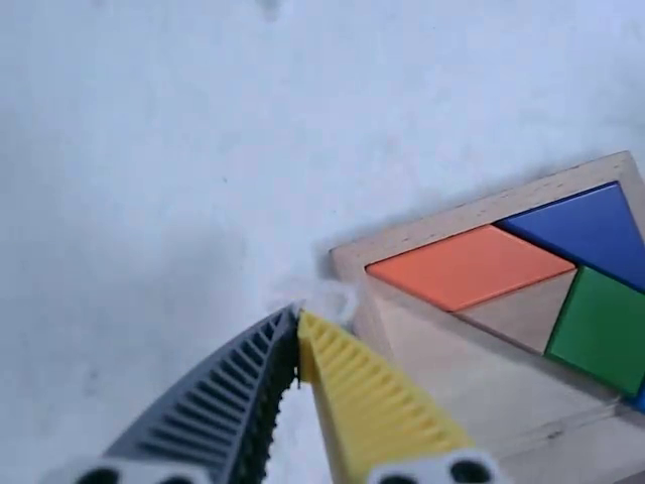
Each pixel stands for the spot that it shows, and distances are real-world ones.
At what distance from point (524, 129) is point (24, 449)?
220 mm

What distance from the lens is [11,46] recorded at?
7.06 inches

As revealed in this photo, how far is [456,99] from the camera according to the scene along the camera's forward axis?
0.18 m

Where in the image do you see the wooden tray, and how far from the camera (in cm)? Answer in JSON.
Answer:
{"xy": [443, 216], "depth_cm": 16.6}

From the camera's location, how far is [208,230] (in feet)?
0.56

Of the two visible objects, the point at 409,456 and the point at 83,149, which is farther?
the point at 83,149

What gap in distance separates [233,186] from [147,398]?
8.3cm

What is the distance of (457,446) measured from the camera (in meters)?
0.08

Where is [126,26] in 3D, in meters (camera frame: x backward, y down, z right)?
(-0.181, -0.085, -0.078)

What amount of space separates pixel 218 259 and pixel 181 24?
9.5cm

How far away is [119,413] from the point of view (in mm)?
163

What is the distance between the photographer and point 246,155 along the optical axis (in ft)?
0.58

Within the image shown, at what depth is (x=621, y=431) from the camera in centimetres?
16.3

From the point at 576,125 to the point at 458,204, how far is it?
5.8cm

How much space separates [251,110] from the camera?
0.18 m

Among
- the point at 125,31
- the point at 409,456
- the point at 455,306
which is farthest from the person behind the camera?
the point at 125,31

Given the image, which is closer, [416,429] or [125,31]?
[416,429]

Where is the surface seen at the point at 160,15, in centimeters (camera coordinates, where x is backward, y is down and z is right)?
(-18.2, -9.0, -6.5)
